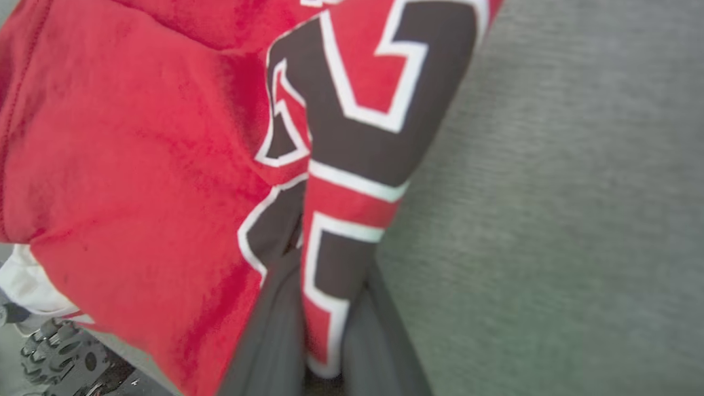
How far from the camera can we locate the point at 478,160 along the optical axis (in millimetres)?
114

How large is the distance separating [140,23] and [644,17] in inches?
7.15

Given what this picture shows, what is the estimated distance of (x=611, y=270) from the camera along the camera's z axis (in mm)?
104

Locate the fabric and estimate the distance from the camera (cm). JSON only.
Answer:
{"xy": [126, 149], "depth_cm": 12.7}

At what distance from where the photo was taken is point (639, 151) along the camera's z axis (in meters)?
0.10

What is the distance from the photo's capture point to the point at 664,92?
0.331ft

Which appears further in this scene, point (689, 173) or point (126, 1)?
point (126, 1)

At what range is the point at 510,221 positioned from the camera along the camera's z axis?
11.1 cm

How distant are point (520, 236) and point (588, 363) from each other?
0.04 m

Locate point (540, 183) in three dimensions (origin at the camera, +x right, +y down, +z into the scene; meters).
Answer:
(0.059, -0.005, 0.109)

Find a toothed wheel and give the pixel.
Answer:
(58, 359)

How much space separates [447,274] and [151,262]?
109 mm

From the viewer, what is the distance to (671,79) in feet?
0.33

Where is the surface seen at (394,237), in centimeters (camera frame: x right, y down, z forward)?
(1.5, 1.4, 12.1)

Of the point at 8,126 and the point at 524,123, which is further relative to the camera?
the point at 8,126

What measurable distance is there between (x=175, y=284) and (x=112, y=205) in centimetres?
4.5

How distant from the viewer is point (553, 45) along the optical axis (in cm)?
10.9

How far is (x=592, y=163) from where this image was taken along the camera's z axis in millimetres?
105
